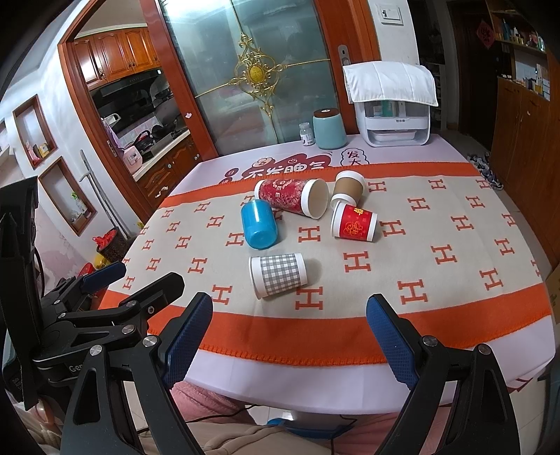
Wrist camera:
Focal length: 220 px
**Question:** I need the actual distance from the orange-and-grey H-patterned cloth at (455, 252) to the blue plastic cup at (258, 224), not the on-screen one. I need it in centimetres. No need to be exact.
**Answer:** It's about 40cm.

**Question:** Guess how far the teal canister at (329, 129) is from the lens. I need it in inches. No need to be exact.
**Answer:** About 26in from the camera.

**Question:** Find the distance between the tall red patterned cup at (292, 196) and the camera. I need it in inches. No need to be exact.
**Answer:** I'd estimate 18in.

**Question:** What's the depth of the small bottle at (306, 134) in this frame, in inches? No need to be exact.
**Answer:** 30in or so.

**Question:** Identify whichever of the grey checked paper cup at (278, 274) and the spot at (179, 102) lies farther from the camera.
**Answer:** That would be the spot at (179, 102).

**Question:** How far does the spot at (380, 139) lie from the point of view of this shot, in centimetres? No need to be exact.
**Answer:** Close to 64cm.

